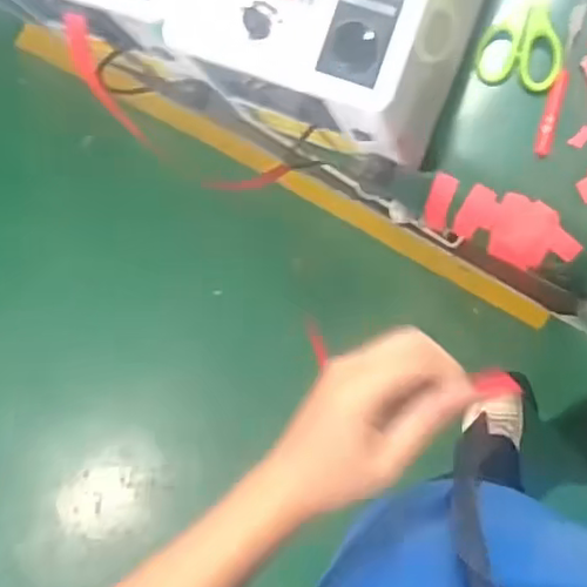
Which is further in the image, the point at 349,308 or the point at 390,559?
the point at 349,308

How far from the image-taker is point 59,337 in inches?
58.99

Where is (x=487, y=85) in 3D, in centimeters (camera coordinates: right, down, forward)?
(13.4, -14.4, 49.2)

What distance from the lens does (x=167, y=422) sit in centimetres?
149.1

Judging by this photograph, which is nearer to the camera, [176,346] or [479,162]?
[479,162]

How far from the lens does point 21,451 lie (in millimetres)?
1507

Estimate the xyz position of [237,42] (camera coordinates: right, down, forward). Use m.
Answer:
(-0.029, -0.133, 0.392)

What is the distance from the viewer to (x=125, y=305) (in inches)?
58.48

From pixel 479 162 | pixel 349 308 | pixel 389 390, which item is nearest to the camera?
pixel 389 390

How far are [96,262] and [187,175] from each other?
239mm

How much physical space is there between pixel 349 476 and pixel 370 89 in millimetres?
191

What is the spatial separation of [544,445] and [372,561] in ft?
2.582

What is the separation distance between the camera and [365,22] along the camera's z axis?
37.0 cm

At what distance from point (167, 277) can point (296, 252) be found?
251 millimetres

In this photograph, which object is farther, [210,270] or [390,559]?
[210,270]

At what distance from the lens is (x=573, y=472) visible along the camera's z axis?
44.66 inches

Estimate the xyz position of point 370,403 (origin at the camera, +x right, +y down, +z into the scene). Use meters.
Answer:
(0.038, 0.052, 0.360)

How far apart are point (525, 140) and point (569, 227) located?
0.067 metres

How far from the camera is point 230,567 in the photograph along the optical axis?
0.379 meters

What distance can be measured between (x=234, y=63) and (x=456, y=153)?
0.179 meters

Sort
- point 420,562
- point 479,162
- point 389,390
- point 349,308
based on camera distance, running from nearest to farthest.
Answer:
point 389,390
point 420,562
point 479,162
point 349,308

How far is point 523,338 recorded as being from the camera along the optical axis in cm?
115.8

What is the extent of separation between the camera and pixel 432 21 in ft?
1.632
